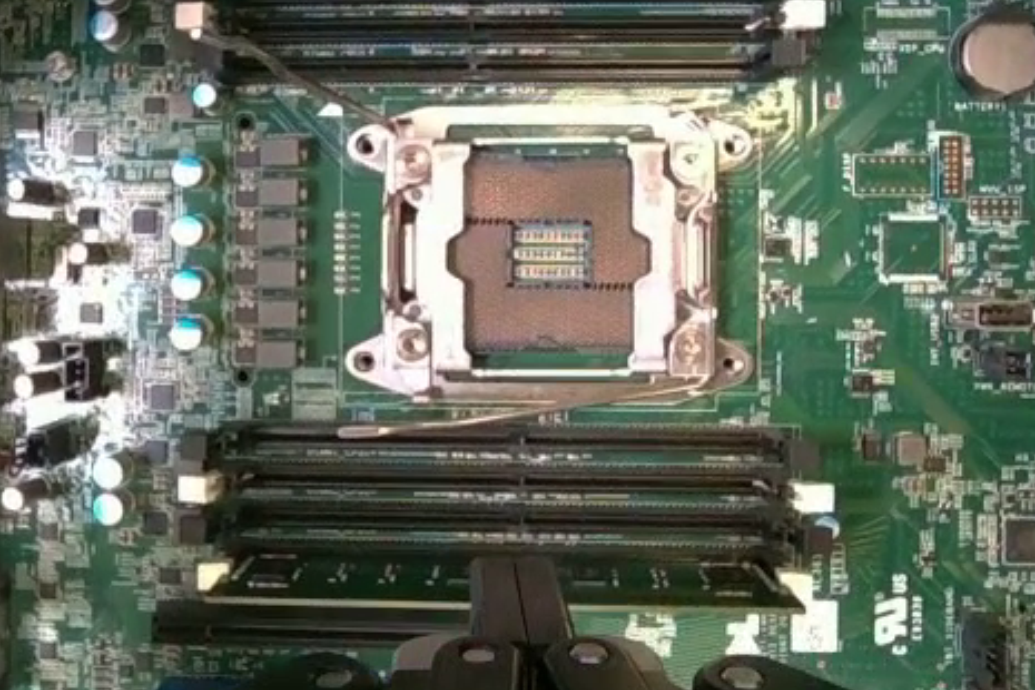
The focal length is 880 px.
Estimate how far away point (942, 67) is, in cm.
22.2
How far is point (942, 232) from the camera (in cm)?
22.2
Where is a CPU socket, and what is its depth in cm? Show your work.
Position in the image: (550, 230)
Edge pixels: (383, 252), (715, 252)
Apparent span = 715 - 383 = 332 px
Actual span ~ 8.3 cm
Distance from the camera = focal length * actual span / apparent span = 880 * 8.3 / 332 = 22.0 cm
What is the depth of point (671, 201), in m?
0.219
